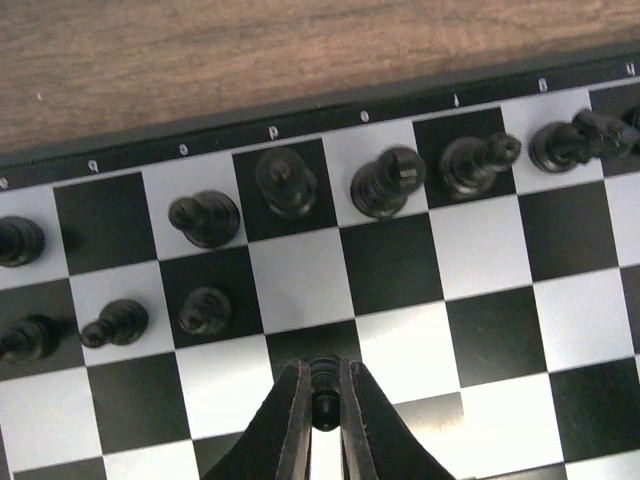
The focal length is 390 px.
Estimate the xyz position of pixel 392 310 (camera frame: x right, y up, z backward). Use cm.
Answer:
(2.4, -2.3, -13.5)

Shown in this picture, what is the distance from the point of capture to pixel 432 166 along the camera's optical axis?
135mm

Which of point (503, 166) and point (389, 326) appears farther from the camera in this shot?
point (389, 326)

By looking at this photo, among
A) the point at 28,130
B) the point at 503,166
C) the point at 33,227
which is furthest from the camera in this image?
the point at 28,130

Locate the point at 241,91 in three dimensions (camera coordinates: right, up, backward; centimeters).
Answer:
(-3.2, 5.9, -15.2)

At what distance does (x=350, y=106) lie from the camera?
0.14m

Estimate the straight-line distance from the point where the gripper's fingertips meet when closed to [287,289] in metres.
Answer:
0.05

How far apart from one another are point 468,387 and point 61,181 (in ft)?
0.52

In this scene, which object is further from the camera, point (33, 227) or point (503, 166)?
point (33, 227)

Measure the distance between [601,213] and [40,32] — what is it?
0.22 metres

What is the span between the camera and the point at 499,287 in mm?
136

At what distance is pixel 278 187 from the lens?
0.10 meters

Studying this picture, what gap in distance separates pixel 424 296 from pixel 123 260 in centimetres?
10.5

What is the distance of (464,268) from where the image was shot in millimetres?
136

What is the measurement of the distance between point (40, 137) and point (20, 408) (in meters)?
0.10

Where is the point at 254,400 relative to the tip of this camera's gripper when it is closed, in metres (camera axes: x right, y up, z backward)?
(-0.025, -0.020, -0.040)

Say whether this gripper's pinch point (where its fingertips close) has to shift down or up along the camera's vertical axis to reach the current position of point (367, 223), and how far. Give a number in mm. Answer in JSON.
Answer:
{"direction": "up", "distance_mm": 42}

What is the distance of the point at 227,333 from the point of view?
13.5cm

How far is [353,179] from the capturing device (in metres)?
0.13

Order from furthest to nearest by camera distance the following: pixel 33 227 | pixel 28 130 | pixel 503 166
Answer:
1. pixel 28 130
2. pixel 33 227
3. pixel 503 166

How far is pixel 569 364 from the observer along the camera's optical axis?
0.14 meters

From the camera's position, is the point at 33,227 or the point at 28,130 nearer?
the point at 33,227

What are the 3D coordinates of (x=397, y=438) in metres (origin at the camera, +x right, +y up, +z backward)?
(0.011, -0.029, -0.058)

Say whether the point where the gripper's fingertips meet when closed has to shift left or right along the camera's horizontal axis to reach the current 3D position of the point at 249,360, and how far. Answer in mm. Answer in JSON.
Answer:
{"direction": "left", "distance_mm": 26}

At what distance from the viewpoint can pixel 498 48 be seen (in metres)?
0.15

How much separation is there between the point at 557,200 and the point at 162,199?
0.451 feet

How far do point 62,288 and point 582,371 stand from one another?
7.25 inches
